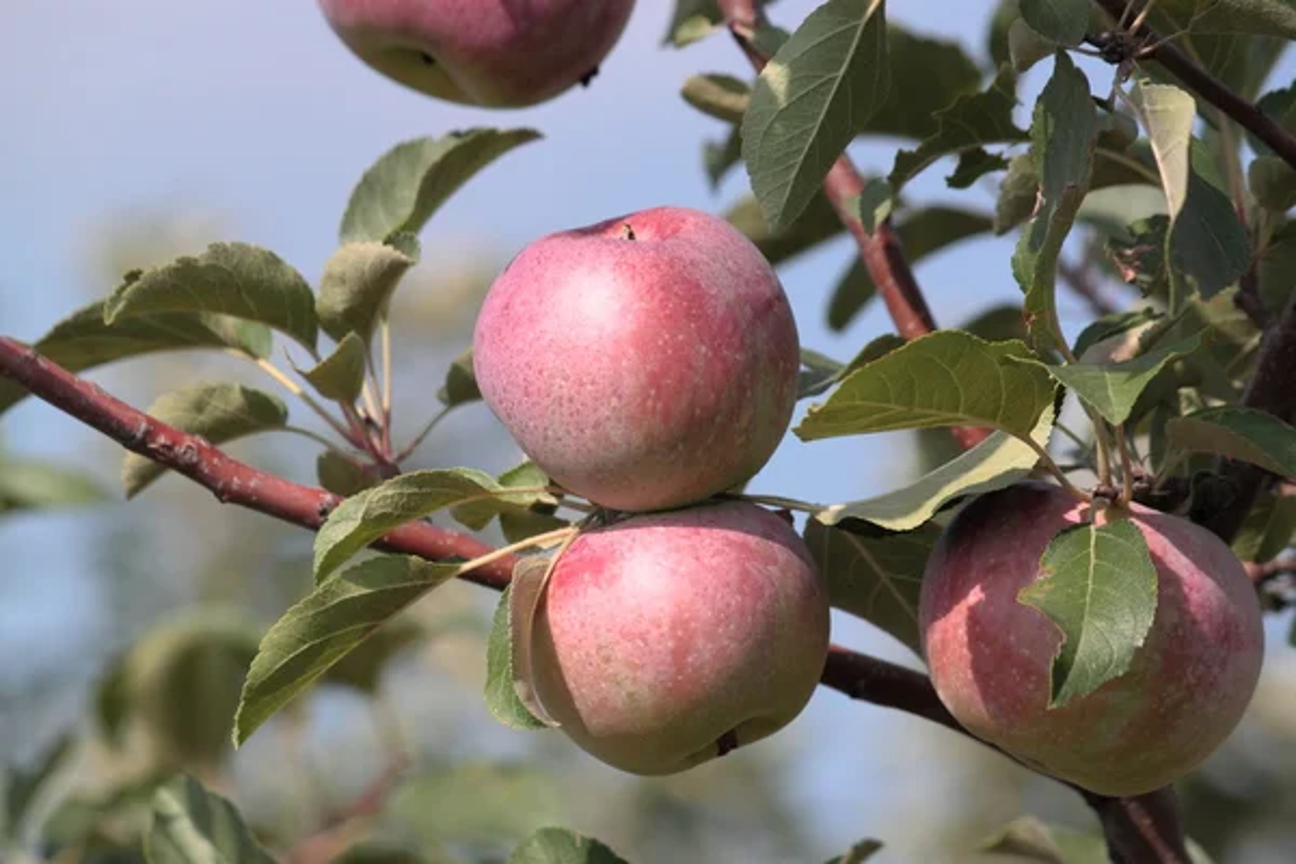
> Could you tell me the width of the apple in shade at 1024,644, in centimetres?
That'd be about 7.8 centimetres.
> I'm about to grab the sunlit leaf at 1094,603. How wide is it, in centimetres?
Around 3.0 centimetres, I'd say.
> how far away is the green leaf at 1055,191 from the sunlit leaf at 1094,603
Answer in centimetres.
I get 9.7 centimetres.
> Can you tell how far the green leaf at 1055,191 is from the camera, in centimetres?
58.2 centimetres.
